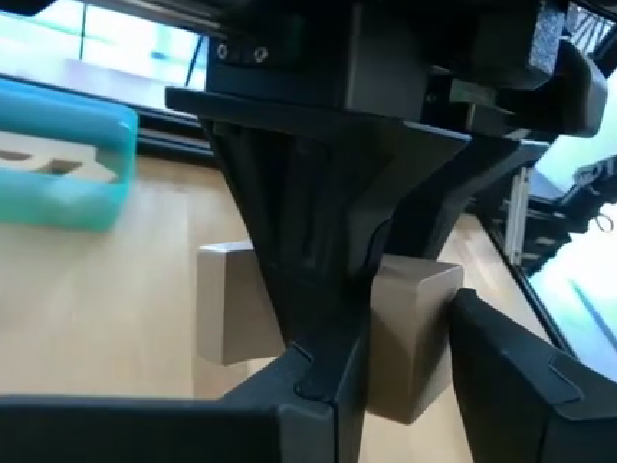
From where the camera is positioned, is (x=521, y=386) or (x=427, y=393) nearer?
(x=521, y=386)

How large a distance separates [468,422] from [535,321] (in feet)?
1.999

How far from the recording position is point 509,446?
6.7 centimetres

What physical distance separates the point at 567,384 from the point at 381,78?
0.204ft

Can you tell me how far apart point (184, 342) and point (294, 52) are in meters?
0.349

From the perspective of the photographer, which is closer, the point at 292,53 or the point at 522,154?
the point at 292,53

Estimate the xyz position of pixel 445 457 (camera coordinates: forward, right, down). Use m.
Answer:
(0.417, 0.126, 0.209)

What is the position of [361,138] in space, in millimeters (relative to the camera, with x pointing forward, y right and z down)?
(89, 10, -18)

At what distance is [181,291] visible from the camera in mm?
436

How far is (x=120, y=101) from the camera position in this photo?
51.7 centimetres

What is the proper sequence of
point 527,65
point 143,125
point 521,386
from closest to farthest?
point 521,386 → point 527,65 → point 143,125

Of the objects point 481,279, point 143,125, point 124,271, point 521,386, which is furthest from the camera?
point 481,279

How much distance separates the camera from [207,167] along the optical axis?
1.848 feet

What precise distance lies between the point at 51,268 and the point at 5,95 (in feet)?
0.536

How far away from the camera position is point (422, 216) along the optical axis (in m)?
0.127

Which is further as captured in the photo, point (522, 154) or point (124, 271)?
point (124, 271)

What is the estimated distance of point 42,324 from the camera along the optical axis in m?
0.371

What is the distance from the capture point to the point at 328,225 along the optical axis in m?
0.099

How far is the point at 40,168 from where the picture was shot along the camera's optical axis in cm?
43.0

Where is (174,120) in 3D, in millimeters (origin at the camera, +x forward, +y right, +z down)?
(550, -149, -127)

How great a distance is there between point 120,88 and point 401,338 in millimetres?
508

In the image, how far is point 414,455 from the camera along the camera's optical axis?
408 millimetres

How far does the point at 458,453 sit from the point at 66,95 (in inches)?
19.57
